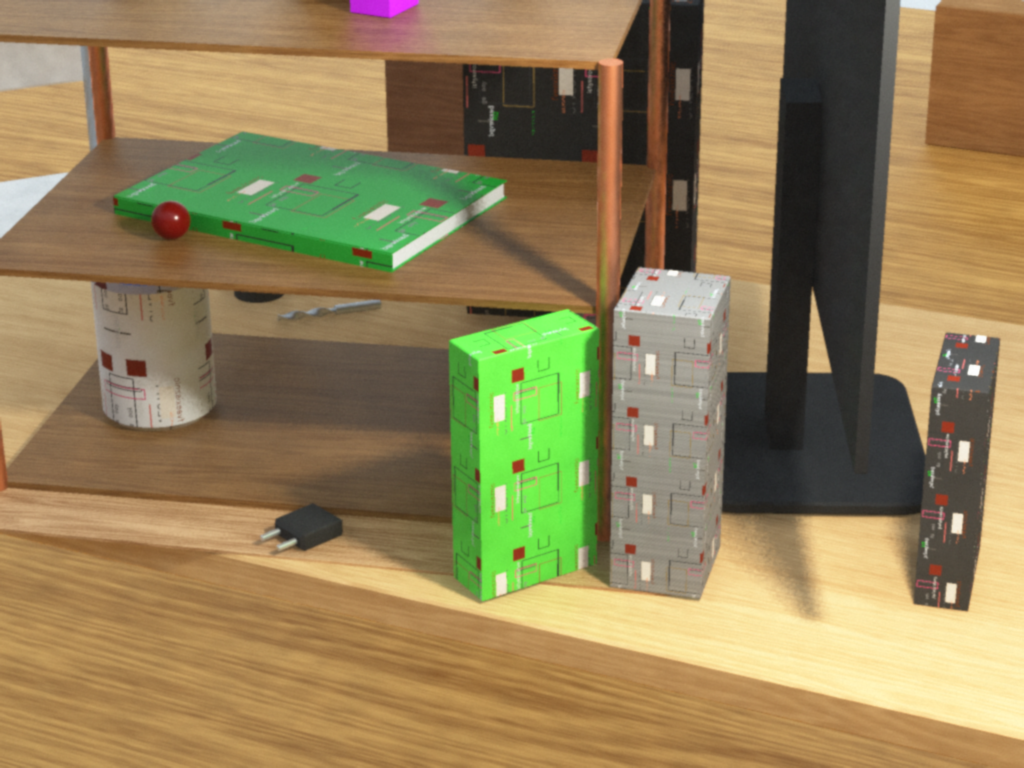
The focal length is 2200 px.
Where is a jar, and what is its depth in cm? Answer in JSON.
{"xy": [154, 354], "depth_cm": 165.1}
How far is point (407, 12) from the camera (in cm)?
150.1
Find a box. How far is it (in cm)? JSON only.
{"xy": [668, 430], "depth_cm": 141.9}
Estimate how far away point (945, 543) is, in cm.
143.7
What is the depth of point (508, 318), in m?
1.891
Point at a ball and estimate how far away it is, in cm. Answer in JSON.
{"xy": [170, 220], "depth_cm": 156.7}
